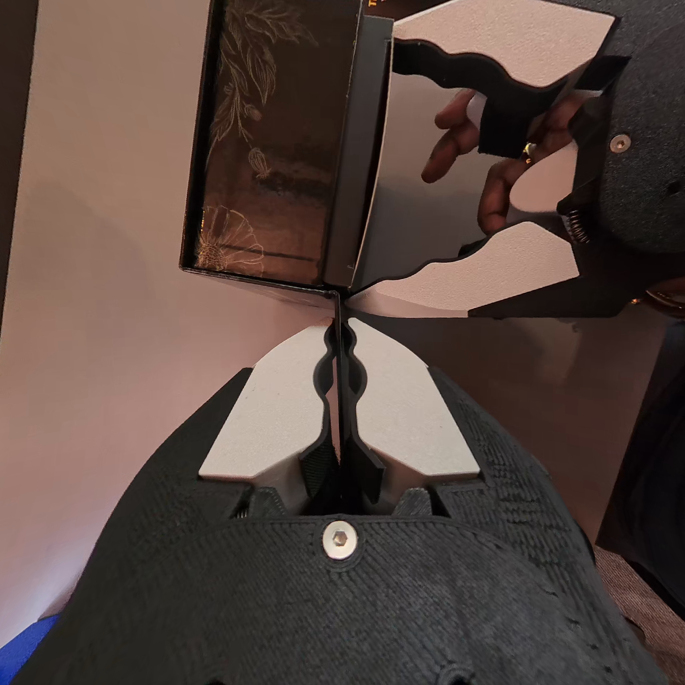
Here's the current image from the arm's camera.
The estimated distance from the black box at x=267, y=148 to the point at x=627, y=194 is 13 centimeters.
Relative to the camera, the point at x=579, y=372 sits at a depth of 23 centimeters.
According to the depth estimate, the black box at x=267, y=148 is 11 centimeters from the camera.
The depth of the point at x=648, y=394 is 25 centimeters.
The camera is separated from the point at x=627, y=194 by 10 centimeters.
